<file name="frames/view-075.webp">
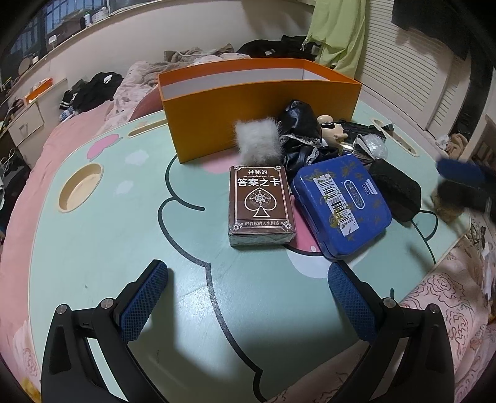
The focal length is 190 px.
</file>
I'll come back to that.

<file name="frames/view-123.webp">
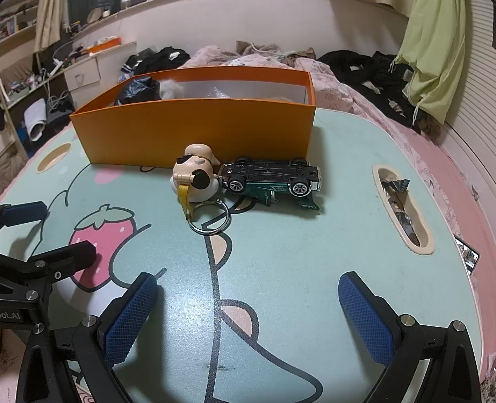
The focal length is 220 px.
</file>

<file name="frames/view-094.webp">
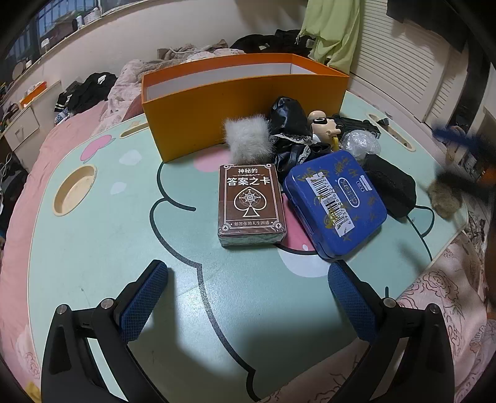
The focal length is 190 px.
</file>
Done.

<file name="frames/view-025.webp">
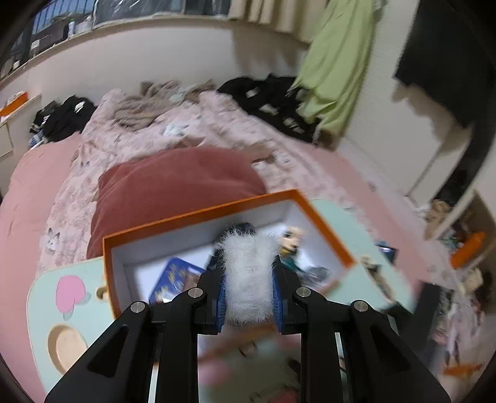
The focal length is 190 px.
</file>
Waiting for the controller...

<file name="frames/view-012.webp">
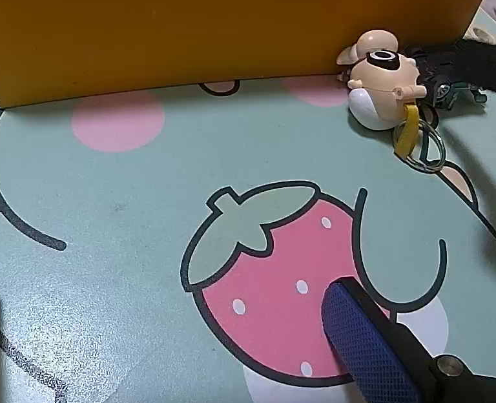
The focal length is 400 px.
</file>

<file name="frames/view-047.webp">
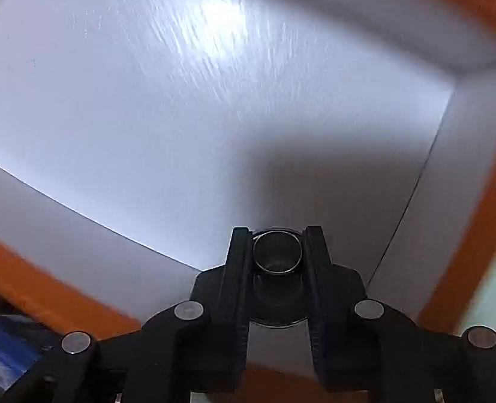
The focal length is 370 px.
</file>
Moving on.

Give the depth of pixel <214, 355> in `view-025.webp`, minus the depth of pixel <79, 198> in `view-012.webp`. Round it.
4cm
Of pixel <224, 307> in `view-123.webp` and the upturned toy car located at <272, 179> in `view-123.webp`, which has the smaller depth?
pixel <224, 307> in `view-123.webp`
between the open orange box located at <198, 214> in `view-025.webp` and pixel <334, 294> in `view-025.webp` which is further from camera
pixel <334, 294> in `view-025.webp`
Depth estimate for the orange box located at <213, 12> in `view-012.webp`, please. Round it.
14cm
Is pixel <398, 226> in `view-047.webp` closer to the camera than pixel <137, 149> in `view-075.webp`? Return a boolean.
true
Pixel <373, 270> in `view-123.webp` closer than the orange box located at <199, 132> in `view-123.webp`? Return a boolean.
true
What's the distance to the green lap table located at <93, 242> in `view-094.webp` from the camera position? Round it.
13cm
